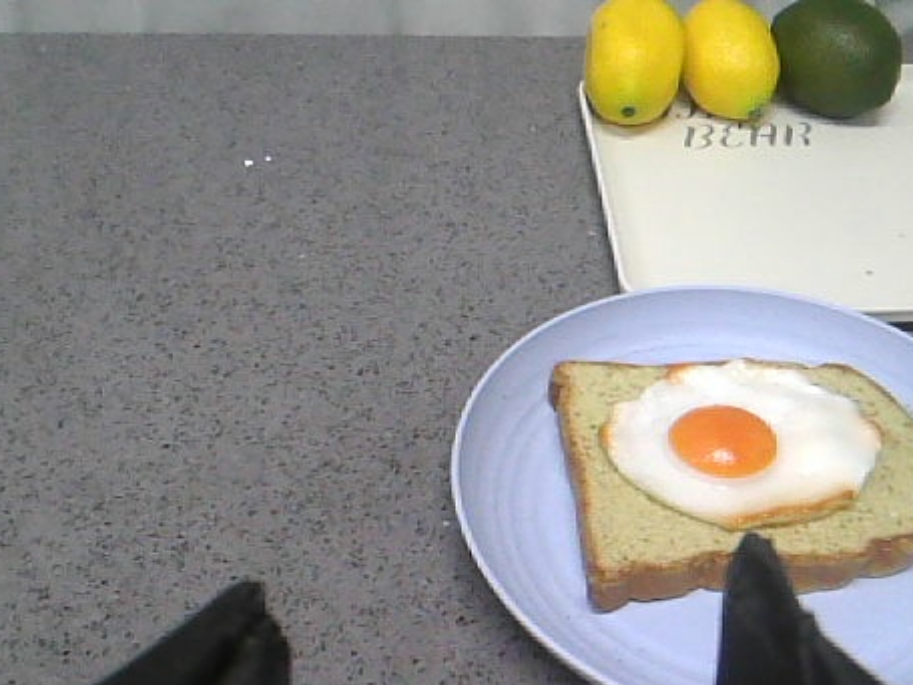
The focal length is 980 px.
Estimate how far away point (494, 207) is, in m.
0.55
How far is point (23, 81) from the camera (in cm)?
65.2
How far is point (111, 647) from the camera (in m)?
0.34
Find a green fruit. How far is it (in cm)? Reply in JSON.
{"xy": [839, 49], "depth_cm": 59.1}
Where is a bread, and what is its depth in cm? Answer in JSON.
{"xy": [645, 551], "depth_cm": 34.8}
